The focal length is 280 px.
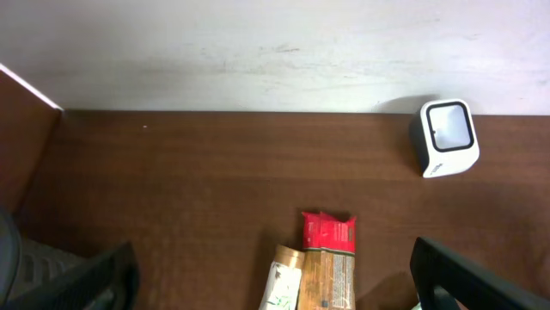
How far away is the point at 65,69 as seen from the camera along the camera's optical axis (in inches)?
20.15

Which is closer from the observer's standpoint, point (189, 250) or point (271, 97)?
point (189, 250)

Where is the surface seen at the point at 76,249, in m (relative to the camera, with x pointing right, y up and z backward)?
(-0.359, -0.168, -0.496)

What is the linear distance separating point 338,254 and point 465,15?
1.274ft

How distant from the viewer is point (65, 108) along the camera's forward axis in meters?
0.63

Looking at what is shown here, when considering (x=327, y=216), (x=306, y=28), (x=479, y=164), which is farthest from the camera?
(x=479, y=164)

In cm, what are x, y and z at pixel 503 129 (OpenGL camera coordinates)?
(46.8, 5.4, -56.9)

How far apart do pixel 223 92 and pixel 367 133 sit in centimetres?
30.6

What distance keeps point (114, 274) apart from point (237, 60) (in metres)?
0.44

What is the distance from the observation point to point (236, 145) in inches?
22.69

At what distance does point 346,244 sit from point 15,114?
0.67 m

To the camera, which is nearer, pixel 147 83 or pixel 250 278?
pixel 250 278

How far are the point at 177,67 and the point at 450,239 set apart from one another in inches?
22.34

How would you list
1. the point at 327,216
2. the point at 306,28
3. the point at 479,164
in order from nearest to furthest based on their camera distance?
the point at 306,28
the point at 327,216
the point at 479,164

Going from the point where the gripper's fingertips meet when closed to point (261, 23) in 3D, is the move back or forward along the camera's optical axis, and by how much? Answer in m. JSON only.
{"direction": "forward", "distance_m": 0.309}

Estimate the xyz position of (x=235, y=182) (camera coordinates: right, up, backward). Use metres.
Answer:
(-0.077, -0.052, -0.540)

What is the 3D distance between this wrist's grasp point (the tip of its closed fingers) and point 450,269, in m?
0.05

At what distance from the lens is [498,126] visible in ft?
1.88

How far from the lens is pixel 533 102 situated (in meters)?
0.54

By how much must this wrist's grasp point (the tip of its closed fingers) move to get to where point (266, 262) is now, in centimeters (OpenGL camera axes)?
(-1.5, -14.7, -38.1)

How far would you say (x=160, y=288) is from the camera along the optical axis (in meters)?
0.46

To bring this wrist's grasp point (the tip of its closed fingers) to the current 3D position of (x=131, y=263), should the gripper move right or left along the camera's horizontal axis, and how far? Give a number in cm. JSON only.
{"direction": "left", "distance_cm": 4.9}

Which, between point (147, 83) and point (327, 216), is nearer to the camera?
point (327, 216)

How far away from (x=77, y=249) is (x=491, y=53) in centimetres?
77.1

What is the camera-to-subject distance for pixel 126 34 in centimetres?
43.3

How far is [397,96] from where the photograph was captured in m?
0.55

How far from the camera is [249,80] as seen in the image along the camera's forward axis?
522 millimetres
